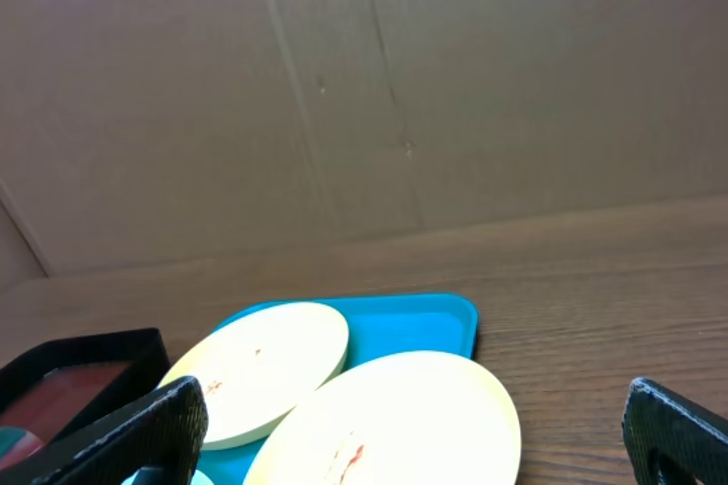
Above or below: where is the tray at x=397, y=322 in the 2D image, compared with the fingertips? In the 2D image, the tray at x=397, y=322 is above the fingertips.
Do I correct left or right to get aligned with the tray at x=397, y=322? Looks like left.
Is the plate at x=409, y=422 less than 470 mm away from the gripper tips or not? yes
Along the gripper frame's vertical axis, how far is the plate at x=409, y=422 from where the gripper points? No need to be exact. You'd move 19 cm down.
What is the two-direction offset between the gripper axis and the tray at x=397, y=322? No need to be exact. The gripper should go 2 cm left and 19 cm down.
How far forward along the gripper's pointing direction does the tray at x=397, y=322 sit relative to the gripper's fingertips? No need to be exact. Approximately 30 cm.
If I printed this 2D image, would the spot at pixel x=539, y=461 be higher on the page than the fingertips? No.
